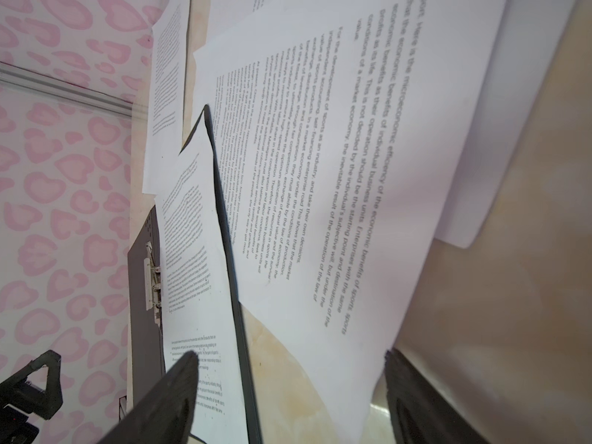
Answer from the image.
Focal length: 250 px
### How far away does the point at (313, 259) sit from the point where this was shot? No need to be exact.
approx. 0.15m

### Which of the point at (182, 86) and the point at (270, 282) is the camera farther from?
the point at (182, 86)

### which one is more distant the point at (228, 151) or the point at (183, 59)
the point at (183, 59)

